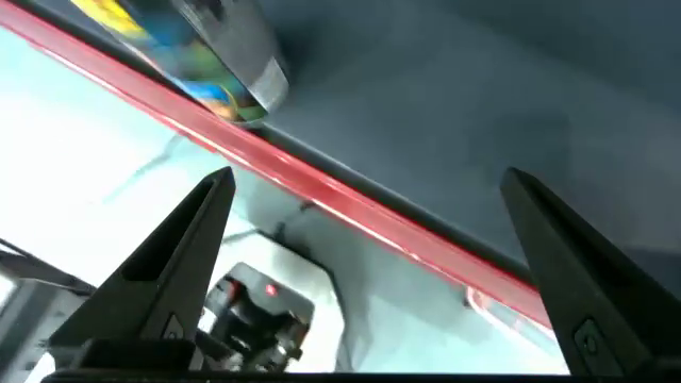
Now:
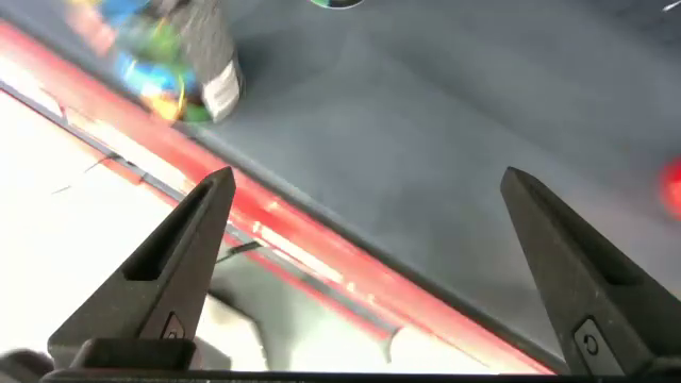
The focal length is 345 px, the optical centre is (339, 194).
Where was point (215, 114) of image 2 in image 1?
[268, 108]
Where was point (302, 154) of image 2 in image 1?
[356, 135]
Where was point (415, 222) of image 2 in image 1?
[479, 196]
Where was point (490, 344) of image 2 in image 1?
hidden
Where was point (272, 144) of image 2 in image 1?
[327, 127]
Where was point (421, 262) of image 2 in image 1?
[487, 236]
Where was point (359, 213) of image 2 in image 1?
[417, 190]
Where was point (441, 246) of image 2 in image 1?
[509, 219]
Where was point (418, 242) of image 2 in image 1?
[483, 216]
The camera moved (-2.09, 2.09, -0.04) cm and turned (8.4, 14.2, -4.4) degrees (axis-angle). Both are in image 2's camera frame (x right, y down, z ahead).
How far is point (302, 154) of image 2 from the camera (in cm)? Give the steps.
In image 1: (356, 135)
Lens distortion: small
Corrected for the turn = (356, 135) rotated by (-8.4, -14.2, 4.4) degrees = (272, 184)
Parallax in x = 272 − 302 = -30 px
Pixels from centre = 272 − 339 = -67 px
Depth = (focal length × move right − pixels from centre × move ahead) ÷ parallax = (345 × (-2.09) − (-67) × (-0.04)) ÷ (-30) = (-721.05 − 2.68) ÷ (-30) = -723.73 ÷ (-30) = 24.1 cm
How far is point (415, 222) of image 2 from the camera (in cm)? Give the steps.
In image 1: (479, 196)
Lens distortion: small
Corrected for the turn = (479, 196) rotated by (-8.4, -14.2, 4.4) degrees = (385, 252)
Parallax in x = 385 − 415 = -30 px
Pixels from centre = 385 − 339 = 46 px
Depth = (focal length × move right − pixels from centre × move ahead) ÷ parallax = (345 × (-2.09) − 46 × (-0.04)) ÷ (-30) = (-721.05 − (-1.84)) ÷ (-30) = -719.21 ÷ (-30) = 24.0 cm
